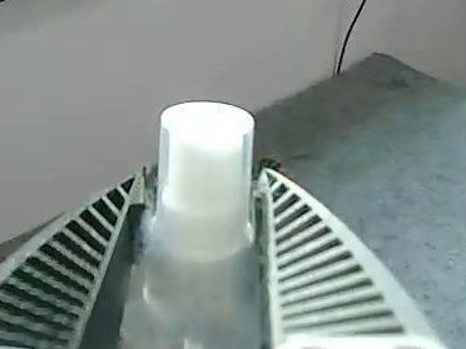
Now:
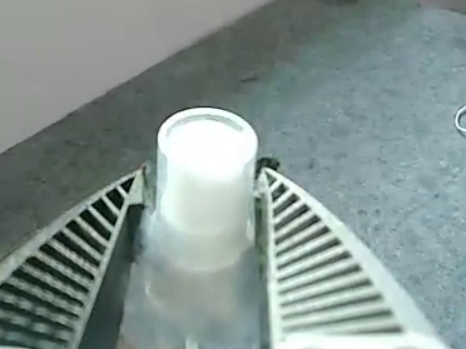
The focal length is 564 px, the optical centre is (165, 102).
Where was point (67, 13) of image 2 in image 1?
[135, 86]
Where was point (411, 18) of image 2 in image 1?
[462, 105]
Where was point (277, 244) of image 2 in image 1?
on the gripper
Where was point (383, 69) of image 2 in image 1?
[434, 155]
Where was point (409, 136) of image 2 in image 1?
[459, 224]
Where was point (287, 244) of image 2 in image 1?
on the gripper
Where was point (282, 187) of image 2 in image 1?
on the gripper
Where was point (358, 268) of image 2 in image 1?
on the gripper
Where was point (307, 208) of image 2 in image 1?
on the gripper
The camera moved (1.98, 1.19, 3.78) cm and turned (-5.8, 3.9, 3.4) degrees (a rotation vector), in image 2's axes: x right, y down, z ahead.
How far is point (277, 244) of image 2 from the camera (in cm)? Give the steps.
In image 1: it moves with the camera, so can't triangulate
Estimated depth ≈ 10.5 cm
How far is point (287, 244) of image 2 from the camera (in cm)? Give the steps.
In image 1: it moves with the camera, so can't triangulate
Estimated depth ≈ 10.5 cm
